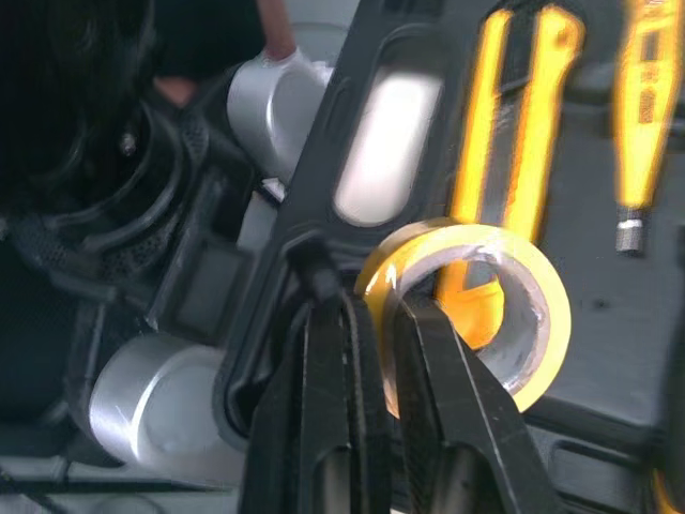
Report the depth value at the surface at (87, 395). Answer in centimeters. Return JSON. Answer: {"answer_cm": 26.4}
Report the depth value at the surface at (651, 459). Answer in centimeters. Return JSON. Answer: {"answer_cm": 11.1}
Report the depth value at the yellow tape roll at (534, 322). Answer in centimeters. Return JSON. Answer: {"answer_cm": 9.2}
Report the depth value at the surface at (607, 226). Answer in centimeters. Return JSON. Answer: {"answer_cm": 12.8}
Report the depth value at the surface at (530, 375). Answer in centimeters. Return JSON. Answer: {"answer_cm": 9.1}
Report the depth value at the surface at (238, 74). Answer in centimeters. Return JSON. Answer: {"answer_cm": 31.8}
